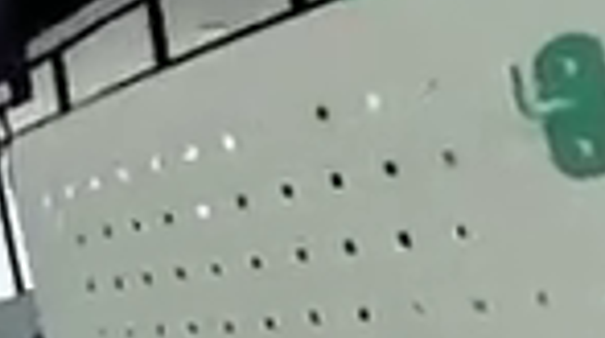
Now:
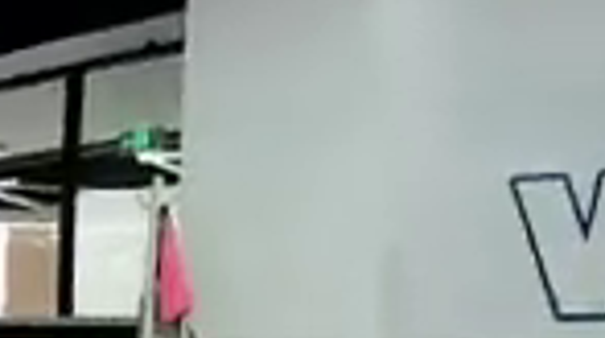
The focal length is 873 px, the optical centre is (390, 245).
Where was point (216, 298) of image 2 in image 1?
hidden
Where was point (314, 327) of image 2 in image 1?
hidden
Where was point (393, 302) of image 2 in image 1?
out of view
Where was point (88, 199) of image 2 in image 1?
hidden
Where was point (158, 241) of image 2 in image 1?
hidden
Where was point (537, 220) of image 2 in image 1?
out of view
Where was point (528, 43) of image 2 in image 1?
out of view
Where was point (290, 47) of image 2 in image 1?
out of view
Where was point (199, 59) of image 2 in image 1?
out of view
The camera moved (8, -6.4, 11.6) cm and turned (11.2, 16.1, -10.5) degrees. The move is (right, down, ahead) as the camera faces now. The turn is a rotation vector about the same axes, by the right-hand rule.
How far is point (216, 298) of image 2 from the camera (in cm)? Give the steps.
Match in image 1: hidden, so can't triangulate
Depth ≈ 276.4 cm
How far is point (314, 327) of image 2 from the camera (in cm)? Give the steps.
Match in image 1: hidden, so can't triangulate
Depth ≈ 264.6 cm
